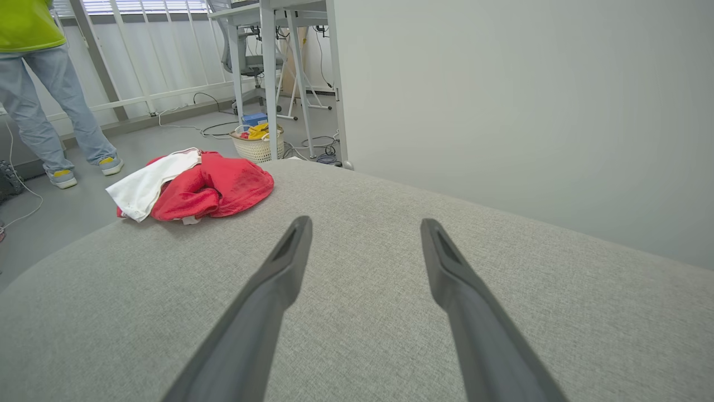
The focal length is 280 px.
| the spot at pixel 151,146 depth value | 2.03 metres |
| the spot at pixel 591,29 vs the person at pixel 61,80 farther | The person at pixel 61,80 |
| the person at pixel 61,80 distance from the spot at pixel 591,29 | 2.46 metres |
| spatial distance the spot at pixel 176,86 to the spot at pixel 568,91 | 3.21 metres |
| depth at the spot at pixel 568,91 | 0.42 metres |
